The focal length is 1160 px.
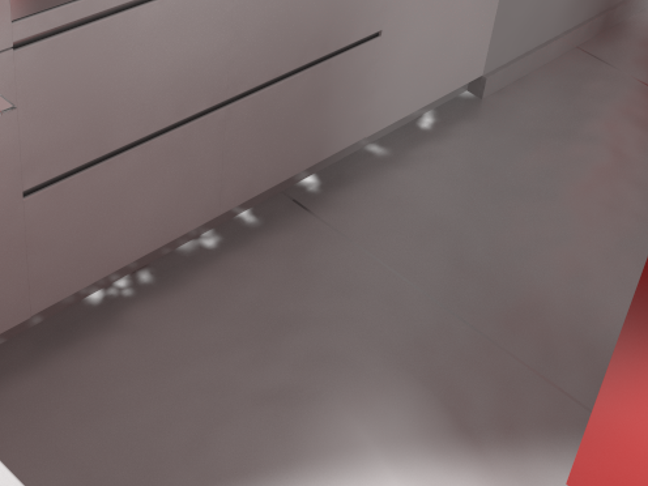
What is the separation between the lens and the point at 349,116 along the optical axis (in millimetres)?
3459

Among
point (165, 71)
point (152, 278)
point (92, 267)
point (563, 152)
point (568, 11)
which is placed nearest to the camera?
point (165, 71)

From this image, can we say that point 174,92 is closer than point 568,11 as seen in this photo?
Yes

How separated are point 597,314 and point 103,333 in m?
1.34

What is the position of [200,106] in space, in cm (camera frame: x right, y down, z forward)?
(-31, -34, 292)

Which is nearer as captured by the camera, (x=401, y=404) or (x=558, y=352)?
(x=401, y=404)

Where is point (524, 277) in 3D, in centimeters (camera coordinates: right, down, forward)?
(58, 10, 332)

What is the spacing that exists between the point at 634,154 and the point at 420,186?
31.5 inches

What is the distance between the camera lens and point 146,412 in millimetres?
2829

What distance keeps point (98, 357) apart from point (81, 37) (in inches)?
33.2

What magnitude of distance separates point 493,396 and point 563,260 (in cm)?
61

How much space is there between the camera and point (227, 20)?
282cm

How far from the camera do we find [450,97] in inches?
156

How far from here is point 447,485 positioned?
2745 millimetres

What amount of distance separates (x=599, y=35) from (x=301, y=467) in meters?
2.42

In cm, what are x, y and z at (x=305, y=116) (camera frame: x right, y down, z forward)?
(-5, -36, 329)

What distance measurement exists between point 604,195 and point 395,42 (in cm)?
85

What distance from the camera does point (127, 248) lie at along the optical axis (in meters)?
3.02

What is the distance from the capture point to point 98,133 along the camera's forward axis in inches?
107

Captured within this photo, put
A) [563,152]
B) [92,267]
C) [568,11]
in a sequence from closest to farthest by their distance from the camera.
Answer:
[92,267] → [563,152] → [568,11]

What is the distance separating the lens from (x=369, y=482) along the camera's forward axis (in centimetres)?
273

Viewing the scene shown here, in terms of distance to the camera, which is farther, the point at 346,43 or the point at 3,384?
the point at 346,43

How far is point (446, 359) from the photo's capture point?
9.99ft
